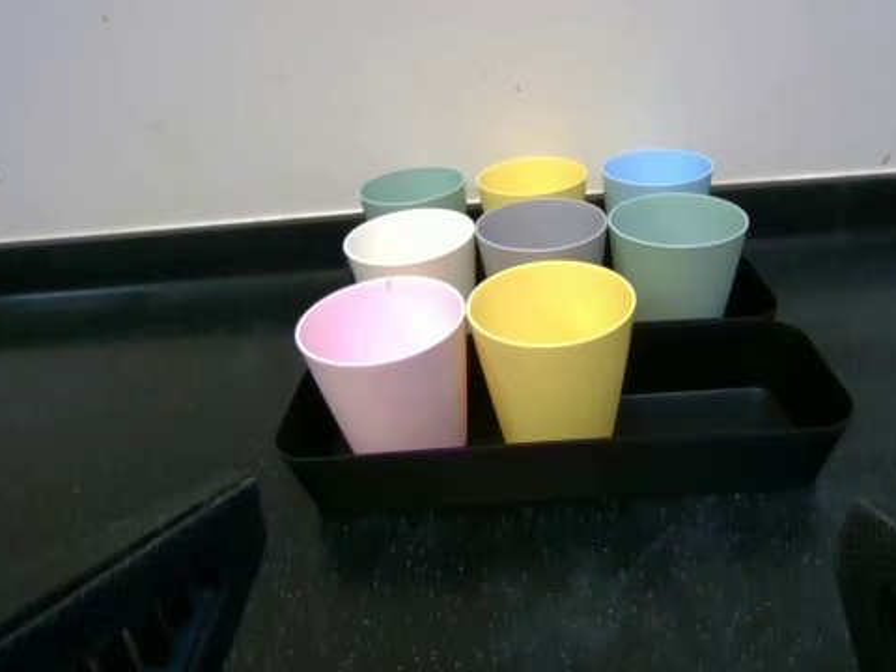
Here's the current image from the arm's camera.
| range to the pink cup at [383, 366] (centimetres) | 25.1 |
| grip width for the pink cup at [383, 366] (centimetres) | 7.0 |
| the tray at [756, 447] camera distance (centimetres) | 27.3 |
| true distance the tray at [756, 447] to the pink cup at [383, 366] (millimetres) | 169 |
